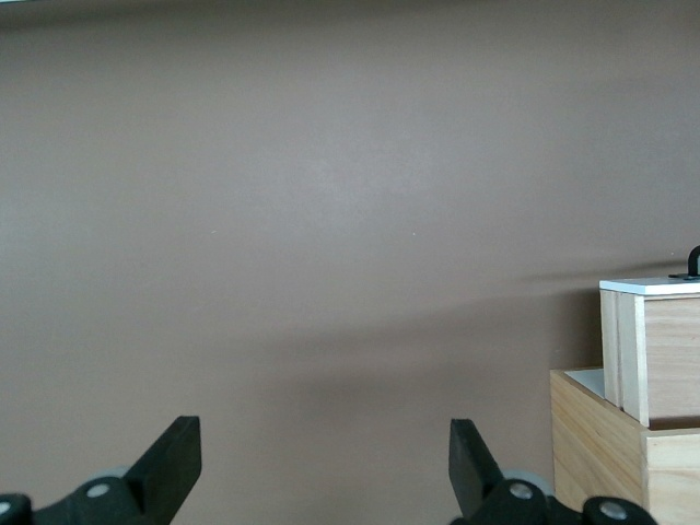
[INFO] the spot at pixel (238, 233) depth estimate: 58 cm
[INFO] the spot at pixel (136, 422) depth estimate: 60 cm
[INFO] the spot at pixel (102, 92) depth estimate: 57 cm
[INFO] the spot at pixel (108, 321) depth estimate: 59 cm
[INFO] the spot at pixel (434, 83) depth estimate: 56 cm
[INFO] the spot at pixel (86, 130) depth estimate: 57 cm
